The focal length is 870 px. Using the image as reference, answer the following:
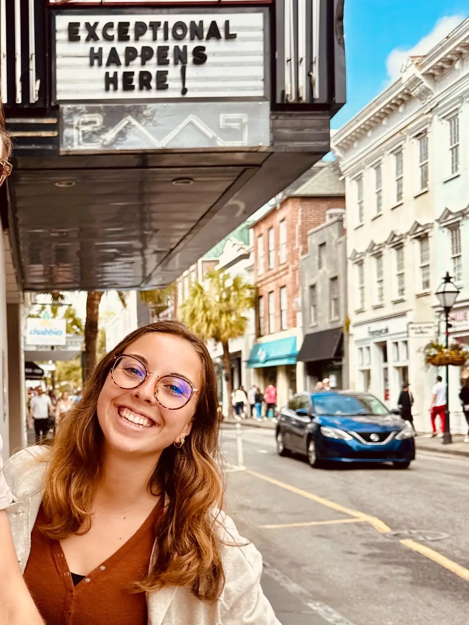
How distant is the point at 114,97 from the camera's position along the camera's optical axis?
7684mm

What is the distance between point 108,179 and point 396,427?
31.5 feet

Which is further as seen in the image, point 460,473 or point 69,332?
point 69,332

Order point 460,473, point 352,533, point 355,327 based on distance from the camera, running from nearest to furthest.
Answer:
point 352,533 → point 460,473 → point 355,327

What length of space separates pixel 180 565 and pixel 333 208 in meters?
47.1

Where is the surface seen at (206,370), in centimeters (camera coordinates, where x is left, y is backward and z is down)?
(9, -269, 18)

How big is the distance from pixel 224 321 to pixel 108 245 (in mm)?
37443

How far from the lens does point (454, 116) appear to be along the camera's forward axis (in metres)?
29.1

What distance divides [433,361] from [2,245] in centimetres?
1783

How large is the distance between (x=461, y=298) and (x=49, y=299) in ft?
49.8

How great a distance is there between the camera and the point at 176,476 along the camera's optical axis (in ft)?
8.69

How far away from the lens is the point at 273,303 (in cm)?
5191

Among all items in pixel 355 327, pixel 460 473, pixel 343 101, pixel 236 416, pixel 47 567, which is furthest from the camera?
pixel 236 416

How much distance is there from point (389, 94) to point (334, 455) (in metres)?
20.8

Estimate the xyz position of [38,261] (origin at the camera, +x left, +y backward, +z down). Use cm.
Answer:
(315, -1398, -81)

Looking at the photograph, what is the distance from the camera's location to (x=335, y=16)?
25.3 feet

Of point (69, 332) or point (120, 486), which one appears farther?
point (69, 332)

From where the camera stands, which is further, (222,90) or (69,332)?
(69,332)

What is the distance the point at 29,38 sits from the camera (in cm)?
750

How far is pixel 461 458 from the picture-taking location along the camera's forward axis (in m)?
19.3

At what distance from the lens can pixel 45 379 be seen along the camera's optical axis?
6362 centimetres

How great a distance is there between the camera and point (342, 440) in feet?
53.8

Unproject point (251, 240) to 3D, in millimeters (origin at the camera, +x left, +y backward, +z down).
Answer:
(-1147, -58312, -4813)
